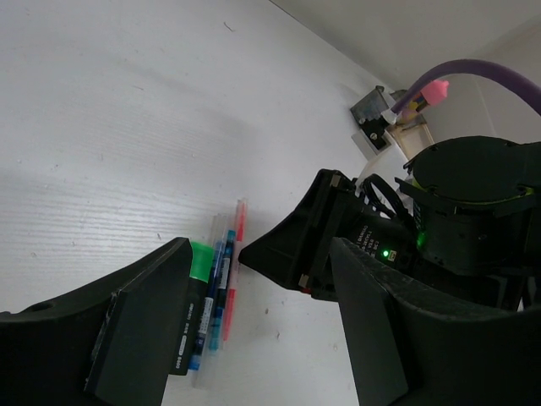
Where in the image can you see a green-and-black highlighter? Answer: (196, 292)
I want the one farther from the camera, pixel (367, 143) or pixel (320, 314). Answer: Pixel (367, 143)
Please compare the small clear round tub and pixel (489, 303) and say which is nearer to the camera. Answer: Not in this picture
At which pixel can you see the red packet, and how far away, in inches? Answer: No red packet in this image
